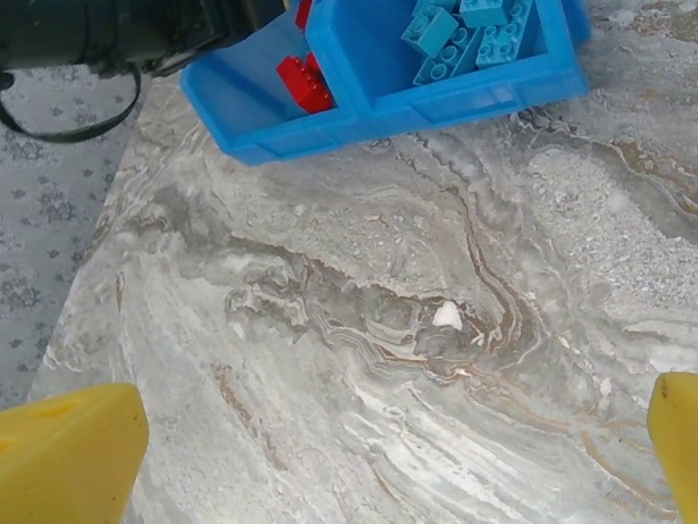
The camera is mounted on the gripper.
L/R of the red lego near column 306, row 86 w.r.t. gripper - Left
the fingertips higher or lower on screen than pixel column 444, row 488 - Higher
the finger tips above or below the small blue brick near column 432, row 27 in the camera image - Below
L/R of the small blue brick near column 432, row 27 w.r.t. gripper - Right
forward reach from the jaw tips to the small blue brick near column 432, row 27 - 13.0 in
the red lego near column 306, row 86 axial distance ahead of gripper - 15.5 in
